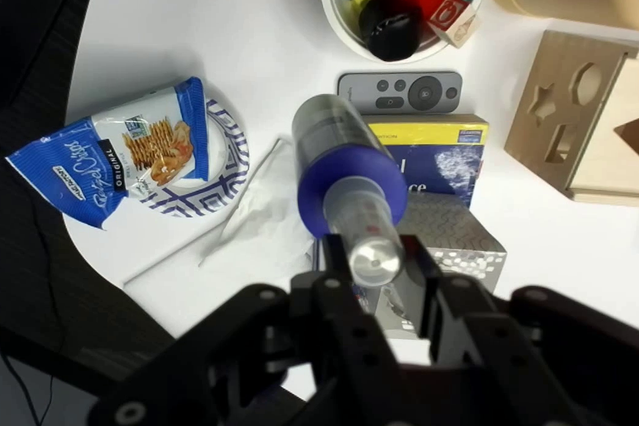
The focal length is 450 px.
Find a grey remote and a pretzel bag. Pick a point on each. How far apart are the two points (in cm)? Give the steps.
Grey remote: at (383, 93), depth: about 49.8 cm
Pretzel bag: at (117, 156), depth: about 46.0 cm
Difference in the image plane: about 29.1 cm
Depth difference = 49.8 - 46.0 = 3.8 cm
Total distance = sqrt(difference in the image plane^2 + depth difference^2) = sqrt(29.1^2 + 3.8^2) = 29.3 cm
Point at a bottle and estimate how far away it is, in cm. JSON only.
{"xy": [605, 14], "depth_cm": 31.6}
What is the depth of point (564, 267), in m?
0.640
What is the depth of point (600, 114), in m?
0.401
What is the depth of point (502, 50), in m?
0.489
